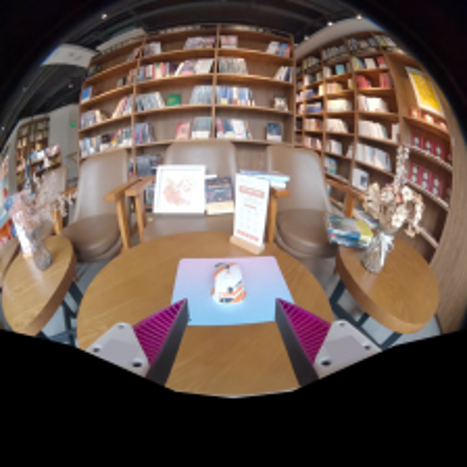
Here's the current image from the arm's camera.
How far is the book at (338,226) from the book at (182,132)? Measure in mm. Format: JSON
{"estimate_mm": 1862}
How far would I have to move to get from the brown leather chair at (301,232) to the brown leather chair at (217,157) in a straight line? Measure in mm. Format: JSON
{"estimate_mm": 645}
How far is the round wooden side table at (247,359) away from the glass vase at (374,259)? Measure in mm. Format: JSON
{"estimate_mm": 459}
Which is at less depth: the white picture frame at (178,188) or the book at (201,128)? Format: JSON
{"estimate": "white picture frame"}
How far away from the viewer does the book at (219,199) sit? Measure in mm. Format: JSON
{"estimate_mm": 981}
